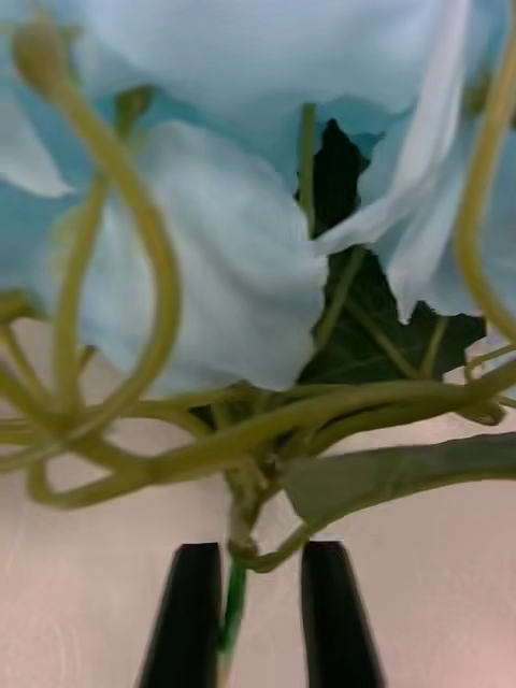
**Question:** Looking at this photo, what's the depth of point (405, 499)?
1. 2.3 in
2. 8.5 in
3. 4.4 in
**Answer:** 3

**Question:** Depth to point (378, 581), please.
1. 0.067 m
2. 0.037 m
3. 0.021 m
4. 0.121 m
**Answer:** 4

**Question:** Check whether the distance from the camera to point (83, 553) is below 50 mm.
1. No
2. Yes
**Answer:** 1

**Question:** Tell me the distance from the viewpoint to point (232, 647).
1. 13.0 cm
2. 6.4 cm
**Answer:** 1

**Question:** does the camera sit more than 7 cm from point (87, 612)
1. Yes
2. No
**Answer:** 1

